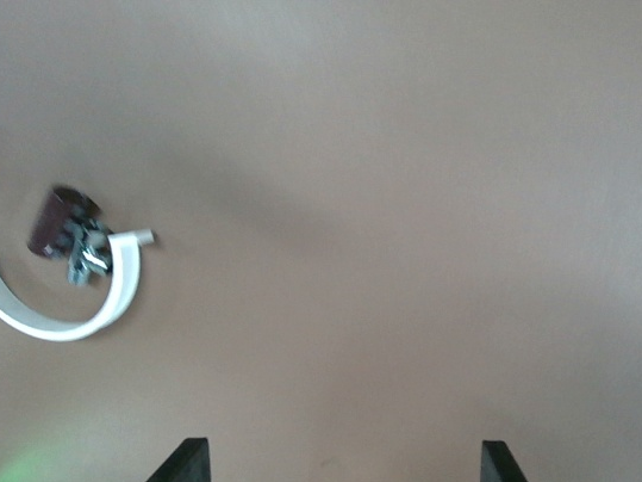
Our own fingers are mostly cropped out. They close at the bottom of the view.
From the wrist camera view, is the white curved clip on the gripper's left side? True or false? true
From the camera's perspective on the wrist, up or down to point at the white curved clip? up
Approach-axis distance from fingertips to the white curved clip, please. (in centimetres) 27.1 cm
